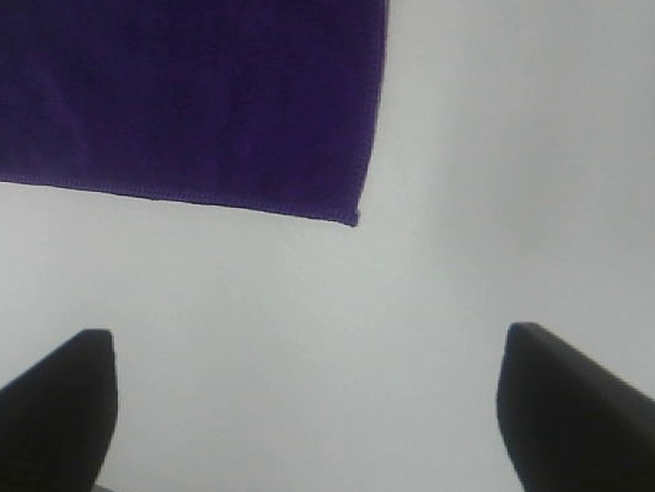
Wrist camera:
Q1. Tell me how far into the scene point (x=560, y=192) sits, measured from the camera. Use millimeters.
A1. 238mm

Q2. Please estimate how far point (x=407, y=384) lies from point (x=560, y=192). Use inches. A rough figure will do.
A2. 4in

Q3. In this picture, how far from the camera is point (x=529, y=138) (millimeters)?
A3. 238mm

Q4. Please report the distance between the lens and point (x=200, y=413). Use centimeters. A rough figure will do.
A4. 30cm

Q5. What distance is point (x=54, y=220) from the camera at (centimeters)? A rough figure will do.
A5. 31cm

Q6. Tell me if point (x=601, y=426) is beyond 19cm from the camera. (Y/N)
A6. N

